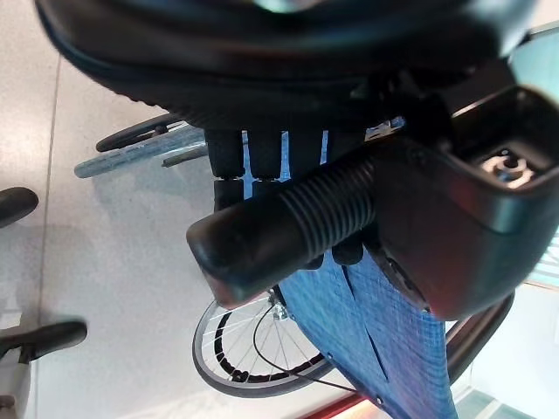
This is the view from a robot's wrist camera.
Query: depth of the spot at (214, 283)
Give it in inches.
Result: 2.6 in.
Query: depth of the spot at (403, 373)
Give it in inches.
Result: 8.5 in.
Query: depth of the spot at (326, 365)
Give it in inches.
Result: 23.5 in.
